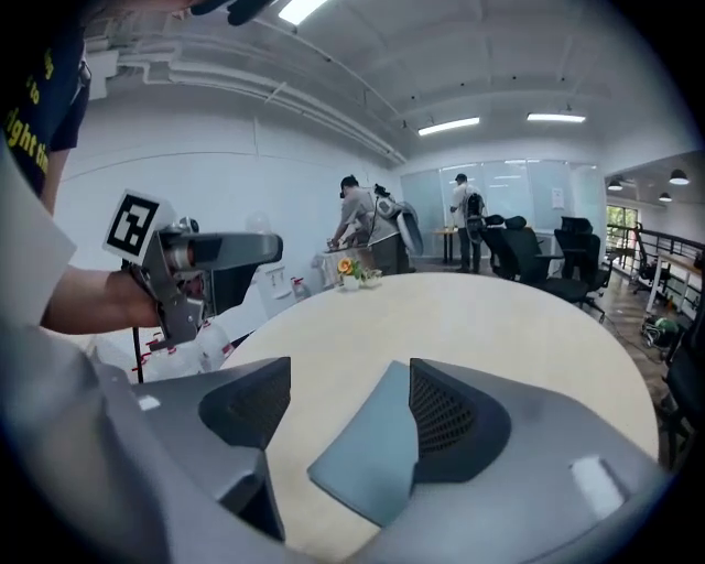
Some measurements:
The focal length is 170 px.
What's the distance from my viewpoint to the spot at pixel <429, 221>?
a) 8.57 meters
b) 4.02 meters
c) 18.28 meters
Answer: b) 4.02 meters
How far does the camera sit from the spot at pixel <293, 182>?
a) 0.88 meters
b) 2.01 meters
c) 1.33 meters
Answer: b) 2.01 meters
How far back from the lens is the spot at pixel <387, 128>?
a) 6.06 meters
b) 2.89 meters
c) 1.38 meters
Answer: b) 2.89 meters
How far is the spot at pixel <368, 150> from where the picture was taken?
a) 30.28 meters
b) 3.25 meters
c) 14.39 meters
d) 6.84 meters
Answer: b) 3.25 meters
